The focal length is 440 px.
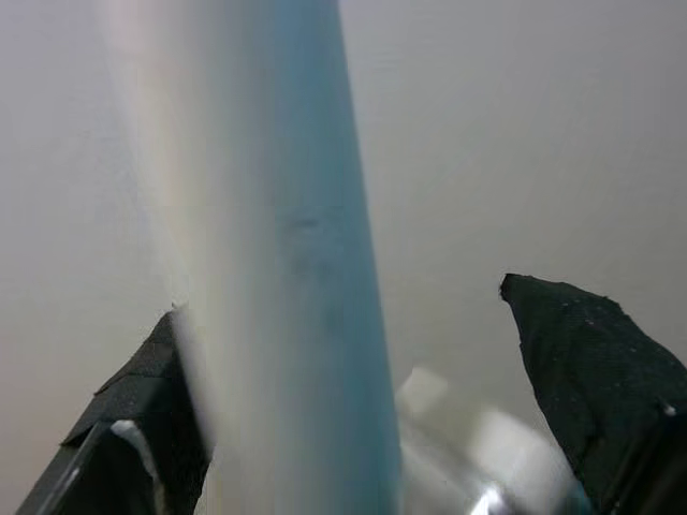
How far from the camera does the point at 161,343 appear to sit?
73 millimetres

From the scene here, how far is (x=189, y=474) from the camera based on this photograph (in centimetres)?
7.3

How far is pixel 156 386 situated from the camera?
2.62 inches

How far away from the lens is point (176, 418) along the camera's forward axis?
70 mm

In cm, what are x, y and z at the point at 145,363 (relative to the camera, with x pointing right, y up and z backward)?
(-3.3, -1.7, -7.0)

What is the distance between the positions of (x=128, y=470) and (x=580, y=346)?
2.93 inches

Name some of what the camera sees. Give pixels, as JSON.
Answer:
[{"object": "leg", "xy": [290, 267]}]

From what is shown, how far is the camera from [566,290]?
3.38 inches

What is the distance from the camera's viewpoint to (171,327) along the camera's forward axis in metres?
0.075

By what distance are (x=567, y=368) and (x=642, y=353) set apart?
13 millimetres

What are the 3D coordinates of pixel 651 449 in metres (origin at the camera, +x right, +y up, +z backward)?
(0.042, -0.027, -0.060)

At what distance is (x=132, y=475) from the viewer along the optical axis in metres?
0.064

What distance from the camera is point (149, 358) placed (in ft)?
0.233

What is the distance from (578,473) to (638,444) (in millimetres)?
16

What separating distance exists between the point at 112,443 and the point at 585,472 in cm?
7.4
